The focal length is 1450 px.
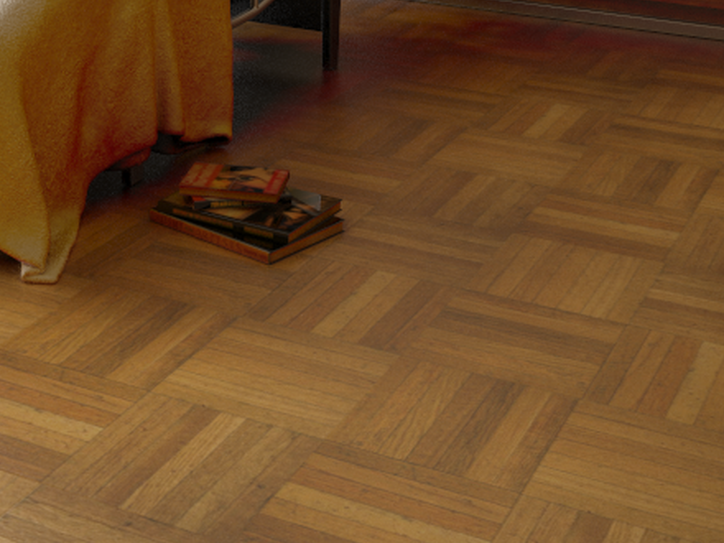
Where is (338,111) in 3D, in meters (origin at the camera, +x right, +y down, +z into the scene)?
(-0.05, -0.35, 3.16)

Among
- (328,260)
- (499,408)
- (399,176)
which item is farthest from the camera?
(399,176)

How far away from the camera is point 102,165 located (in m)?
2.59

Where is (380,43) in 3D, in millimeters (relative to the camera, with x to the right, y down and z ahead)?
(49, -582, 3692)

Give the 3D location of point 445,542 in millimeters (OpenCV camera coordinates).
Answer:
(92, 303, 1711)

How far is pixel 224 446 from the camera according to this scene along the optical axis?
6.14 ft

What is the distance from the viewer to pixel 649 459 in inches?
74.8

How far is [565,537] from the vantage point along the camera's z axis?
5.69ft

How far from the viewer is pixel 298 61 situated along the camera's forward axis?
3.51 meters

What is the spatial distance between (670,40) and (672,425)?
2.05 meters

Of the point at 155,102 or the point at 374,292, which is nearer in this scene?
the point at 374,292

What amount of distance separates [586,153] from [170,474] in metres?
1.43

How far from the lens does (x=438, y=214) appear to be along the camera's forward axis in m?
2.63

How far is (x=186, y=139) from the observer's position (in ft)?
9.19

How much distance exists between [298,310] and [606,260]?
1.83 feet

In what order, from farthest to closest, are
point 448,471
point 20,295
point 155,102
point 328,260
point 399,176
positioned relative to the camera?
point 399,176 → point 155,102 → point 328,260 → point 20,295 → point 448,471

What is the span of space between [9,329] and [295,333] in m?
0.42

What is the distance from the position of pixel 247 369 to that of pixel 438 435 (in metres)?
0.30

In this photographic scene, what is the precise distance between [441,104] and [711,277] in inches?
38.2

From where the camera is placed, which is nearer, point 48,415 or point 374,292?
point 48,415

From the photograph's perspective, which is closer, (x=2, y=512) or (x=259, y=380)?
(x=2, y=512)

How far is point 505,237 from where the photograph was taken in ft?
8.35

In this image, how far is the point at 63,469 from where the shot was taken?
1.80 m
